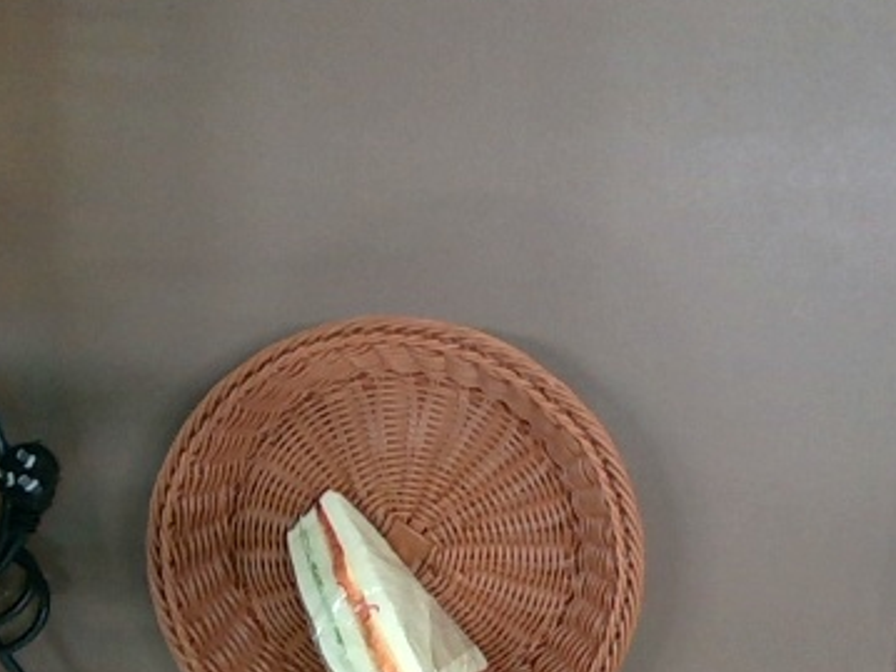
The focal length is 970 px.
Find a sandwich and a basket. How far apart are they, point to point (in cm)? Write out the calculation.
Sandwich: pixel (378, 615), depth ≈ 54.0 cm
Basket: pixel (552, 478), depth ≈ 60.6 cm
Difference across the image ≈ 12.2 cm
Depth difference = 60.6 - 54.0 = 6.6 cm
Distance = √(difference across the image² + depth difference²) = √(12.2² + 6.6²) = 13.9 cm
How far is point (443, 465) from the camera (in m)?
0.605
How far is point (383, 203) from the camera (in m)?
0.587
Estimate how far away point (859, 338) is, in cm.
59.7
